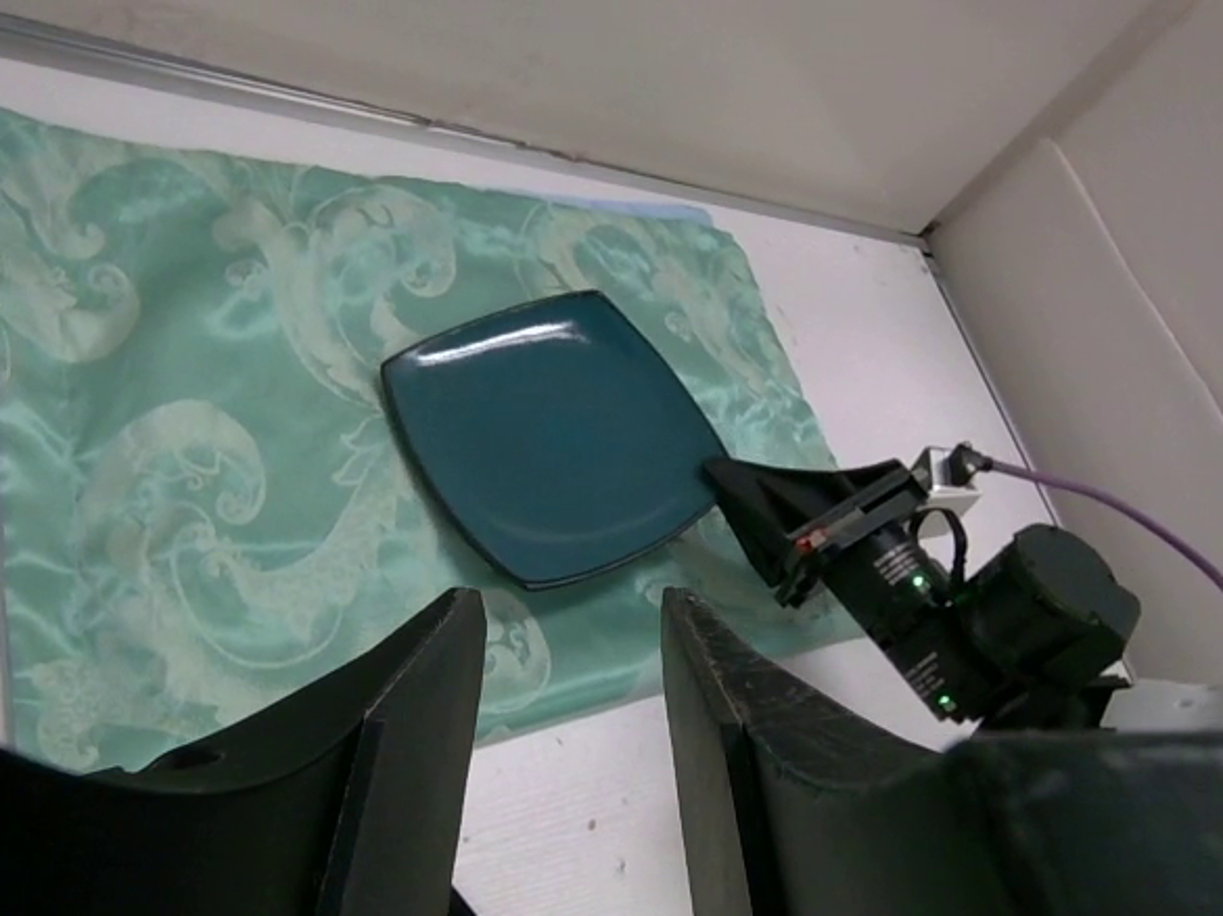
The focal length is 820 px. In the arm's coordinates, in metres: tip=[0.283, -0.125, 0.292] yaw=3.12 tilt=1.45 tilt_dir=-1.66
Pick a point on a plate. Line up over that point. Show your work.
Plate: at (544, 423)
Where the gripper would land: (304, 843)
Error right in the picture ≈ 0.098 m
Error up in the picture ≈ 0.250 m
Picture right, in the arm's axes = (cos(yaw), sin(yaw)) = (cos(3.12), sin(3.12)) = (-1.000, 0.022)
Picture up, in the arm's axes = (-sin(yaw), cos(yaw)) = (-0.022, -1.000)
Move = error right × picture right + error up × picture up = 0.098 × (-1.000, 0.022) + 0.250 × (-0.022, -1.000) = (-0.104, -0.248) m
New position = tip + move = (0.283, -0.125) + (-0.104, -0.248) = (0.179, -0.373) m
Distance to move = √((-0.104)² + (-0.248)²) = 0.269 m
Lined up before the move (within 0.02 m)? 0.269 ≥ 0.02, so no
